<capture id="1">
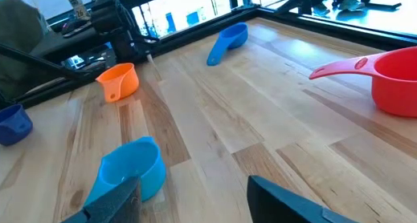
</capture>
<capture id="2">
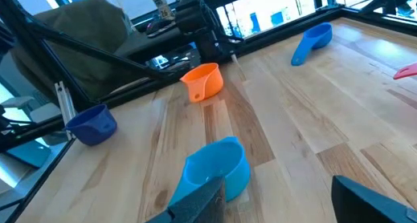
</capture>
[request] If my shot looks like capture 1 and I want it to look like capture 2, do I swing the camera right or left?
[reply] left
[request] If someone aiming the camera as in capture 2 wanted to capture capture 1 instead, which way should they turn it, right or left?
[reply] right
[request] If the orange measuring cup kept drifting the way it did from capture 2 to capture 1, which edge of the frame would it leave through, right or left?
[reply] left
